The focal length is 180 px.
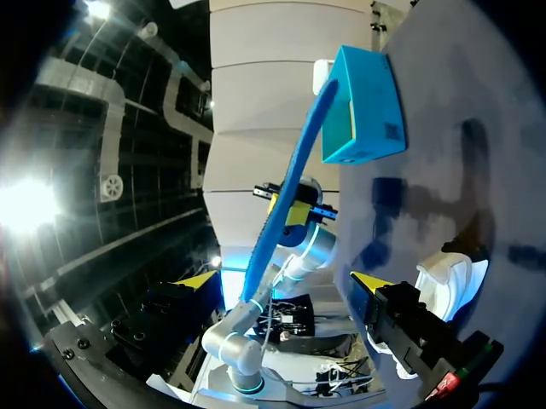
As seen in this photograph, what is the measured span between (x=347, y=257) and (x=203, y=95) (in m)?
6.06

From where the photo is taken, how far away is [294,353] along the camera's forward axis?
2424 millimetres

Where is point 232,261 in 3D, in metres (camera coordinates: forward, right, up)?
(2.137, -0.663, -0.652)

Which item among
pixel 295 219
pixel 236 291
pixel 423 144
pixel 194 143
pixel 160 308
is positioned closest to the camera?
pixel 160 308

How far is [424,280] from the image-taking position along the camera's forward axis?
7.76 inches

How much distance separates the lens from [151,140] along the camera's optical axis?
3.12 meters

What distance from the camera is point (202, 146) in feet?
16.38

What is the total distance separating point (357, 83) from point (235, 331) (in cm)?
78.7

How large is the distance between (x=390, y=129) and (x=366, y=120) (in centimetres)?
6.5

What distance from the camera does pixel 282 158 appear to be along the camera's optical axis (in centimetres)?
174.4

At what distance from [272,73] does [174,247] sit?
4.67m

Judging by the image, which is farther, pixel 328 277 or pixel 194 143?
pixel 194 143

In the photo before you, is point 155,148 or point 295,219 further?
point 155,148

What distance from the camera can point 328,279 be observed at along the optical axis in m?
2.06

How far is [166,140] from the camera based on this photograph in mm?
3597

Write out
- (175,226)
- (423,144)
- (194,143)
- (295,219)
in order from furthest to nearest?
1. (194,143)
2. (175,226)
3. (423,144)
4. (295,219)

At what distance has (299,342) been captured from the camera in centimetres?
235.7

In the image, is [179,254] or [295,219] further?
[179,254]

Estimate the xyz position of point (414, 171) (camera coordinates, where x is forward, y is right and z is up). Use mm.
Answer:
(323, 291, 86)

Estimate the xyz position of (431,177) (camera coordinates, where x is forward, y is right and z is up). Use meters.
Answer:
(0.266, 0.291, 0.064)

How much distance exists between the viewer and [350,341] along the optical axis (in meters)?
2.14

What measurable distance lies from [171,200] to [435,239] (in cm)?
509.4

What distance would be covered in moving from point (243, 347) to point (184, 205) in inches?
199.13
